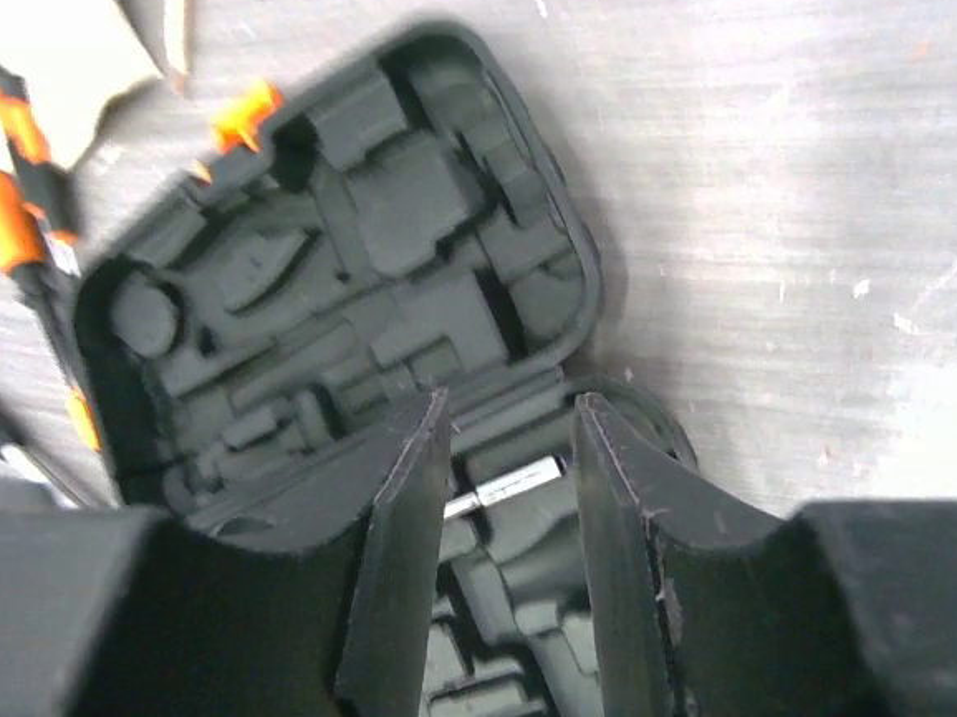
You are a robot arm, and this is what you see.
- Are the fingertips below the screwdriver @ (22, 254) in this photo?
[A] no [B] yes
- [B] yes
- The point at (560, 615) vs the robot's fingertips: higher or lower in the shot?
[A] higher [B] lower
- [B] lower
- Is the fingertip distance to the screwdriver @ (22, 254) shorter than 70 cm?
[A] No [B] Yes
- [B] Yes
